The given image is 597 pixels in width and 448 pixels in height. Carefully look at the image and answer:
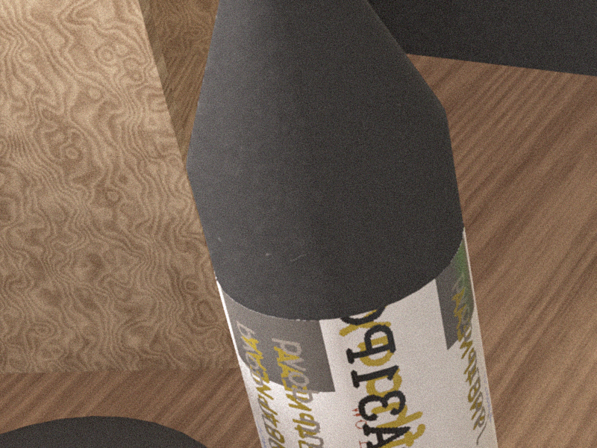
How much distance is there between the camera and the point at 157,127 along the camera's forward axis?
1.862 feet

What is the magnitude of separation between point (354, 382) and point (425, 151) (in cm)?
7.1

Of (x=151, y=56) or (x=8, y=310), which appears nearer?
(x=151, y=56)

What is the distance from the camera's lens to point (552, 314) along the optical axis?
2.043 ft

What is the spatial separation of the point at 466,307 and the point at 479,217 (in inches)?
10.65

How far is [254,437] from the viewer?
594 mm

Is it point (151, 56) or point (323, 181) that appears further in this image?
point (151, 56)

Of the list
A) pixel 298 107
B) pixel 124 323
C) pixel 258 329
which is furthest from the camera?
pixel 124 323

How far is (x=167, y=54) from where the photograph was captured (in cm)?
88.1

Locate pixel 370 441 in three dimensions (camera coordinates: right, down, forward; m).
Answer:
(0.021, 0.064, 0.426)

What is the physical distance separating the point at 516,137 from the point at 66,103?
27.1 cm

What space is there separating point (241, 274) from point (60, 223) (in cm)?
21.8

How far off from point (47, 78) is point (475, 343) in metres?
0.218

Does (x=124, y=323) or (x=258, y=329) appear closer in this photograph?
(x=258, y=329)

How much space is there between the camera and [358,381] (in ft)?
1.357

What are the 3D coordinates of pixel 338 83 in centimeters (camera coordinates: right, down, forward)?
(1.0, -3.7, 37.7)

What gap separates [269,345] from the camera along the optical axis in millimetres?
415

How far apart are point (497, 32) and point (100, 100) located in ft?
1.853

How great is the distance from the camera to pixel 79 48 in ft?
1.815

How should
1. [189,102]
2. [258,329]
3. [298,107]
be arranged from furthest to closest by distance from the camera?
[189,102] → [258,329] → [298,107]

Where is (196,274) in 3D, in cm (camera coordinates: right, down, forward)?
(-4.3, 2.1, 60.7)

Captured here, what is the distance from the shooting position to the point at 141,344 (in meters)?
0.636

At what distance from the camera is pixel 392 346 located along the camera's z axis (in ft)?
1.342
